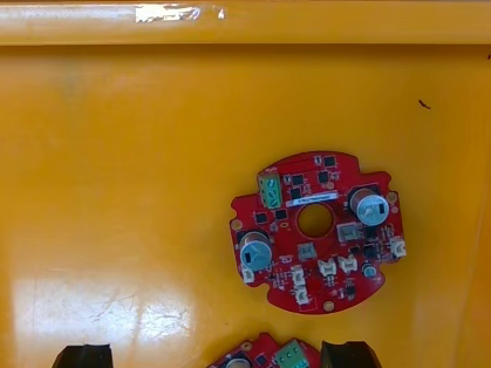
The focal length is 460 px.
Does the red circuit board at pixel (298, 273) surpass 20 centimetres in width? no
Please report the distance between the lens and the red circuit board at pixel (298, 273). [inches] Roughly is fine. around 10 inches
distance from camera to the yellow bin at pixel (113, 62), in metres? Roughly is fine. around 0.23 metres
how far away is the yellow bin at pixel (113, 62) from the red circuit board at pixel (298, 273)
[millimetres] around 147 millimetres
